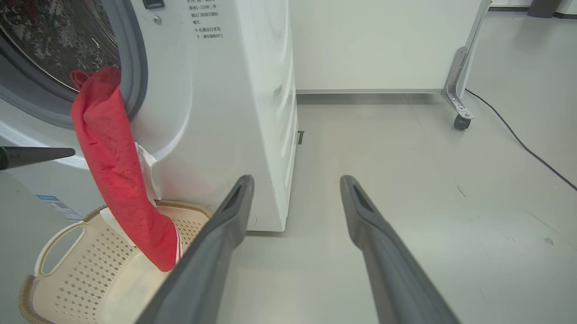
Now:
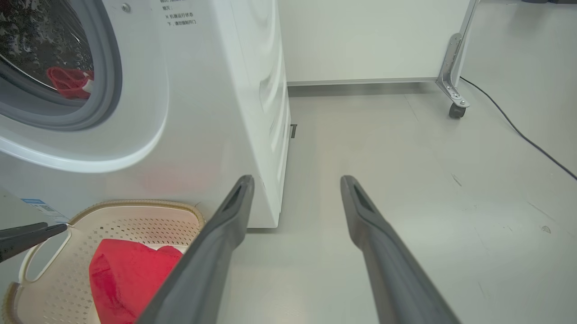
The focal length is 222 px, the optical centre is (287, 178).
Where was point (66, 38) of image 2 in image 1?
[87, 42]
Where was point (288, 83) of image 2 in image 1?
[297, 91]
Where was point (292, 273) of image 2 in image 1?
[298, 277]
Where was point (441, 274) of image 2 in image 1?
[444, 282]
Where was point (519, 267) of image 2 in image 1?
[521, 277]
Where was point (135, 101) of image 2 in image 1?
[157, 106]
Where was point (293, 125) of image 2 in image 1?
[300, 131]
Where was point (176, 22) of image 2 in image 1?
[204, 35]
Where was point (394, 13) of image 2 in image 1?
[402, 27]
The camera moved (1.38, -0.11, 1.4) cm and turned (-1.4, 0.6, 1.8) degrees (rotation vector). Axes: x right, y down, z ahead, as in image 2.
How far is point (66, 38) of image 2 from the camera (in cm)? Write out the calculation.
In image 1: (87, 42)
Lens distortion: too large to triangulate
Estimated depth ≈ 43.4 cm
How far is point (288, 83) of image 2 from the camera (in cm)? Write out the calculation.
In image 1: (297, 91)
Lens distortion: small
With the camera's turn undone = (297, 91) rotated by (1.4, -0.6, -1.8) degrees = (292, 84)
Parallax in x = 292 − 288 = 4 px, too small to triangulate
Estimated depth ≈ 86.3 cm
